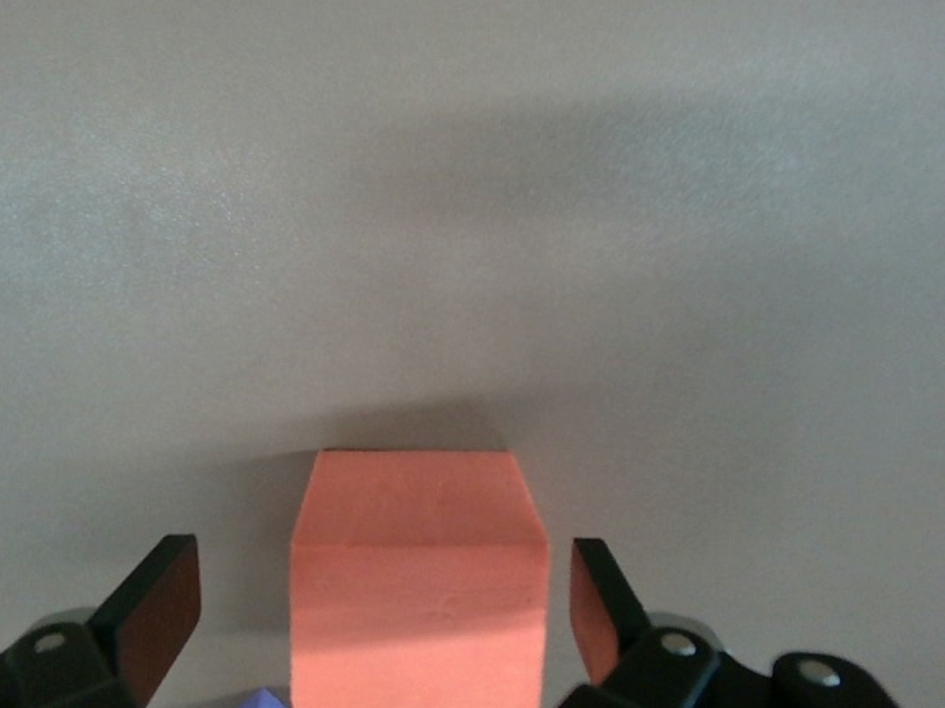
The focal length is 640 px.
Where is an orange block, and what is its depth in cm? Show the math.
Position in the image: (421, 556)
Opposite edges: (291, 586), (546, 586)
Apparent span = 546 - 291 = 255 px
True span ≈ 6.0 cm
Depth = focal length × true span / apparent span = 640 × 6.0 / 255 = 15.1 cm
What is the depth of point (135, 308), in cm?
19.3
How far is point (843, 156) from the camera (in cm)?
19.3
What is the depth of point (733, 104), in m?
0.188
